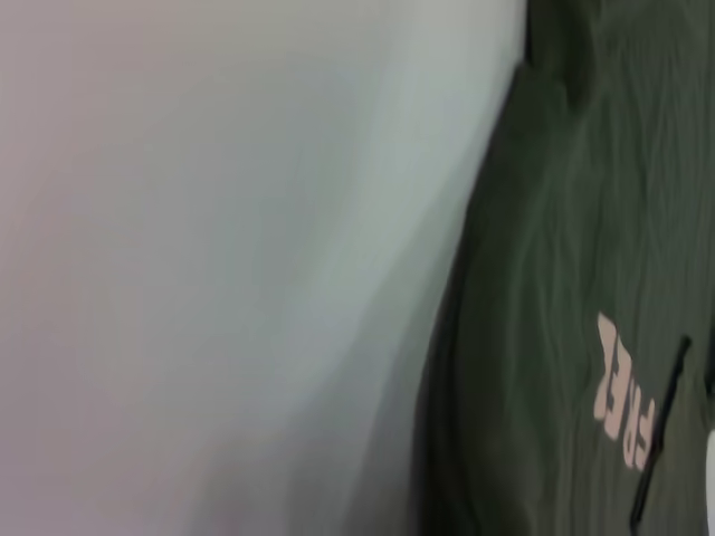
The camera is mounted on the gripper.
### please estimate depth for the spot at 320,46
A rough figure will do. Don't use digits.
One hundred seventy millimetres.

### Next: depth of the spot at 479,123 minus depth of the spot at 187,503. A rough figure will do. Don't use digits.
One hundred six millimetres.

### The spot at 404,449 is how far from the camera? A rough figure will do. Don't use digits.
Two hundred six millimetres.

### Is the spot at 164,432 less than 210 millimetres away from where the picture was taken? True or false?
True.

